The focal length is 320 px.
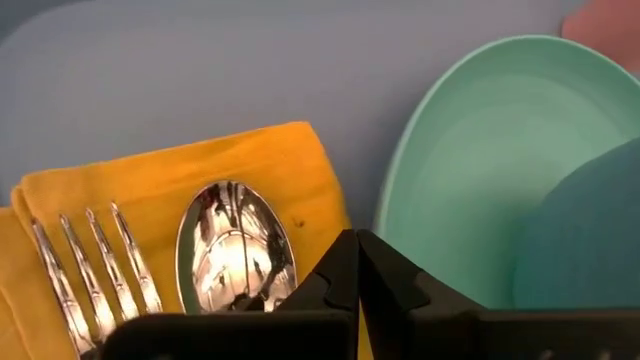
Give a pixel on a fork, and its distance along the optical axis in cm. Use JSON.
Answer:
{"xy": [103, 312], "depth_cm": 9.6}

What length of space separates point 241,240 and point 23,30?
11.1cm

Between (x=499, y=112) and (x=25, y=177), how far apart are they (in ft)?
0.697

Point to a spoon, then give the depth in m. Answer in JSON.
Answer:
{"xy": [234, 245], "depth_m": 0.111}

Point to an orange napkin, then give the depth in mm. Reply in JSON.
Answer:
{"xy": [255, 155], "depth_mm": 124}

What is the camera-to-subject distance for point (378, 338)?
7.9cm

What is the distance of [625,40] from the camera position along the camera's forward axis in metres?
0.205

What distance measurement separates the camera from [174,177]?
111mm

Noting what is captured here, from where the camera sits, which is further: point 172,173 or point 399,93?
point 399,93

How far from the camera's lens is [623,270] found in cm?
10.4

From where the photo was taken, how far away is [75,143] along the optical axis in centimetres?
11.7

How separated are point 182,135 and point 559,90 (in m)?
0.210

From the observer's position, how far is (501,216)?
0.173 metres

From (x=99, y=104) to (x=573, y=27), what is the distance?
0.965ft

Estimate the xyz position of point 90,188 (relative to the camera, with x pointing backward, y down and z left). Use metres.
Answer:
(-0.101, 0.001, 0.073)

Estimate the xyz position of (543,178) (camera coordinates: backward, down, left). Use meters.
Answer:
(-0.187, -0.003, -0.129)

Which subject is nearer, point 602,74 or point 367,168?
point 367,168

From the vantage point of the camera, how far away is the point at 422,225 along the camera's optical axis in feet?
0.505

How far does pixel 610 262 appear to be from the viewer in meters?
0.108
